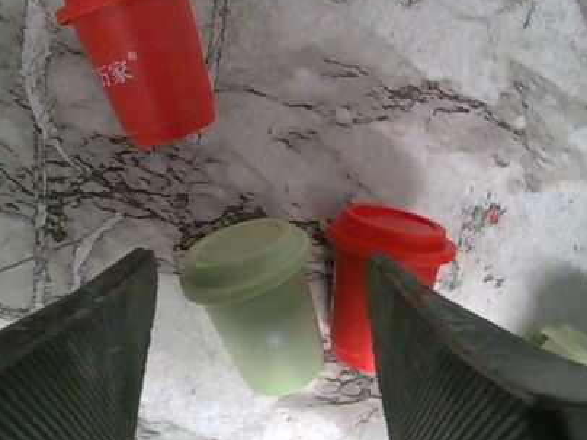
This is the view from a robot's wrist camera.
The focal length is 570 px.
From the lens, the surface at (275,336) is about 0.15 m away.
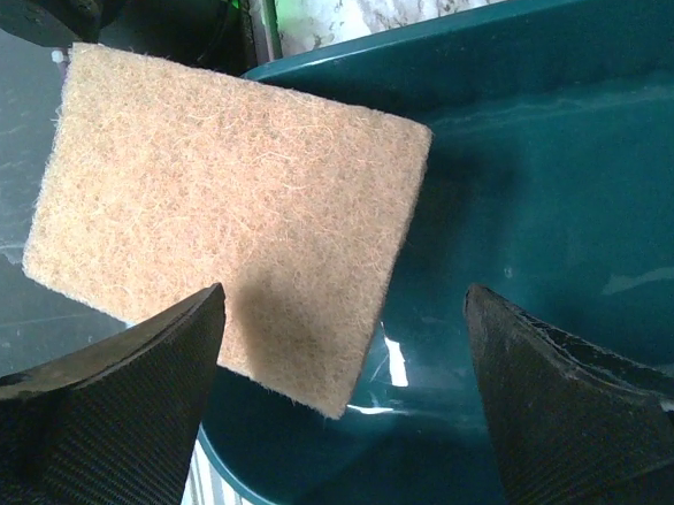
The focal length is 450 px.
From the lens, the surface at (518,62) is about 0.15 m away.
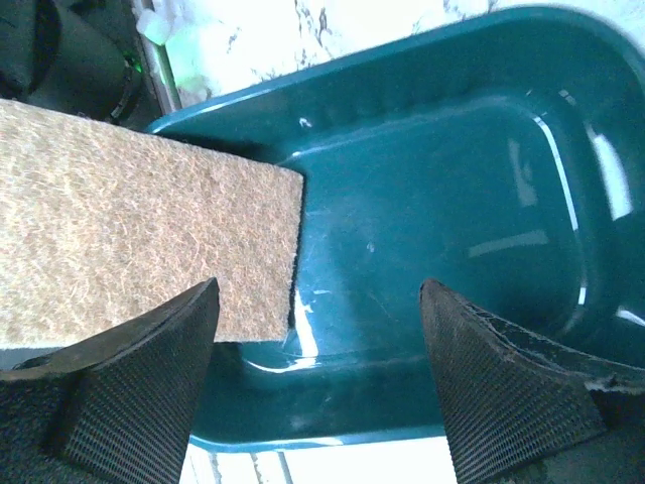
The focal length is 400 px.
From the lens, the surface at (401,148) is about 0.23 m away.
